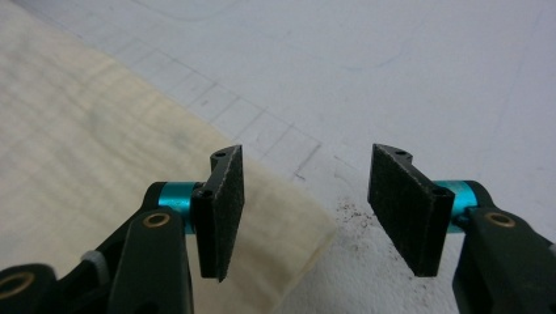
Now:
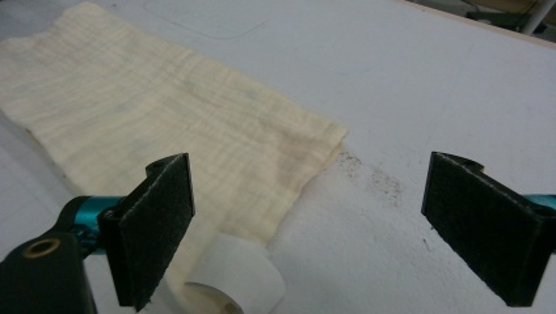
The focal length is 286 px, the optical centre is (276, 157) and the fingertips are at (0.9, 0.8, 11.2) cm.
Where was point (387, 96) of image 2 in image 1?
[416, 103]
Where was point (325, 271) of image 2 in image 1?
out of view
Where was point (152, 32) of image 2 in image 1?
[97, 13]
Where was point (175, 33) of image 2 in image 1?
[127, 14]
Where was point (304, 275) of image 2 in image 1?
out of view
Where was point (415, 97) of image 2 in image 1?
[457, 104]
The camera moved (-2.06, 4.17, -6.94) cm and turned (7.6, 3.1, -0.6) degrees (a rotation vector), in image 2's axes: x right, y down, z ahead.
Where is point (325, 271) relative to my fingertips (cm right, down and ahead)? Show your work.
Match in image 1: out of view, so can't triangulate
Estimated depth ~ 14.7 cm
Right of the camera = (x - centre x) * depth / focal length = (325 - 276) * 14.7 / 286 = 2.5 cm
Down from the camera = (y - centre y) * depth / focal length = (271 - 157) * 14.7 / 286 = 5.9 cm
Offset = (right, down, depth) - fingertips = (2.5, 5.9, 14.7) - (0.9, 0.8, 11.2) = (1.6, 5.1, 3.5) cm
Would closing now pinch that exact spot? no
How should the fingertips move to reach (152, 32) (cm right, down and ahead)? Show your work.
Match in image 1: (97, 13)
Lens distortion: small
Corrected for the turn = (97, 13) rotated by (-7.6, -3.1, 0.6) degrees = (87, 52)
Shift in x = 87 - 152 = -65 px
Pixels from centre = 87 - 276 = -189 px
Depth = (focal length * move right - pixels from centre * move ahead) / shift = (286 * (-2.06) - (-189) * (-6.94)) / (-65) = (-589.16 - 1311.66) / (-65) = -1900.82 / (-65) = 29.2 cm
Right of the camera ~ -12.8 cm
Down from the camera ~ -13.0 cm
Offset = (right, down, depth) - fingertips = (-12.8, -13.0, 29.2) - (0.9, 0.8, 11.2) = (-13.7, -13.8, 18.0) cm
Would closing now pinch that exact spot? no
